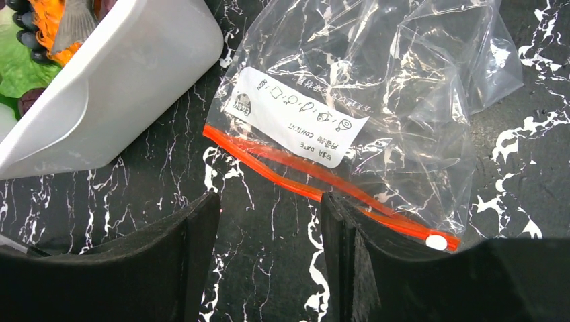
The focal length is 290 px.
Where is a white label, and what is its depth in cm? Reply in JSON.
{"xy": [309, 127], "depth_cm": 24.7}
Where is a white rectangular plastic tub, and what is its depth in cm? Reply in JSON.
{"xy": [151, 48], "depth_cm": 24.3}
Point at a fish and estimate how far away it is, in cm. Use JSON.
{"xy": [78, 23], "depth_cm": 26.6}
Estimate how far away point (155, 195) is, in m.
0.37
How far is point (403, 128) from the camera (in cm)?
26.3
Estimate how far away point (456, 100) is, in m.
0.24
